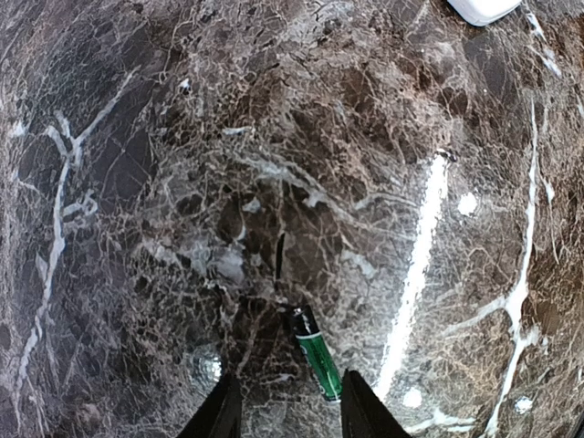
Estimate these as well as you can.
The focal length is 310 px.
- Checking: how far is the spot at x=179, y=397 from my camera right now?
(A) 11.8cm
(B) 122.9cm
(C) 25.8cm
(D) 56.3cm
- (A) 11.8cm
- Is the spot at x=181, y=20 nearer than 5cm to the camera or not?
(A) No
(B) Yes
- (A) No
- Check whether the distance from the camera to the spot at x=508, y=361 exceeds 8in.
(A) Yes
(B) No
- (B) No
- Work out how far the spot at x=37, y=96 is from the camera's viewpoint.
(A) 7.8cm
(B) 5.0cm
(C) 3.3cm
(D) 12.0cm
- (D) 12.0cm
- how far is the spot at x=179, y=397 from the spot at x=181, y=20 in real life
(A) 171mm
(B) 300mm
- (A) 171mm
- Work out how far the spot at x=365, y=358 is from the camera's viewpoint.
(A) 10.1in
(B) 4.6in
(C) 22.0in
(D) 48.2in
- (B) 4.6in
